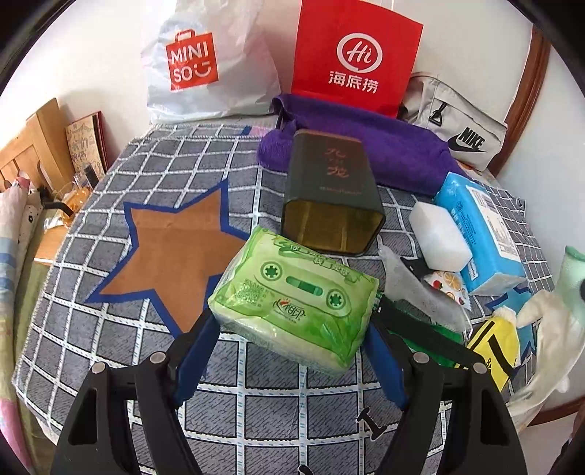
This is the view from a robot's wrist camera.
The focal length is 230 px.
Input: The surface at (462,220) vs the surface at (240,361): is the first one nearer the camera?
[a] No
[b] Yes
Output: a
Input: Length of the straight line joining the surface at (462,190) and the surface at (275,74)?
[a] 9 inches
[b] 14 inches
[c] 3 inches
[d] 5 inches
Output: b
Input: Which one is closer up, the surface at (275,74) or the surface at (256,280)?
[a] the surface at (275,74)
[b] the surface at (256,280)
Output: b
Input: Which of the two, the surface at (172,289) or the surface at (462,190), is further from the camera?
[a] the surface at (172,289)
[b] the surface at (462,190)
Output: b
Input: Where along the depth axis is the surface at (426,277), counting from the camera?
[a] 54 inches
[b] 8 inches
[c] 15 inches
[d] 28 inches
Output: b
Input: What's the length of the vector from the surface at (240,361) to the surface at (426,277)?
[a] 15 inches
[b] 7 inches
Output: b
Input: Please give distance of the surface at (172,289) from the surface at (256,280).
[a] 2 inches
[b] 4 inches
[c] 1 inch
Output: b
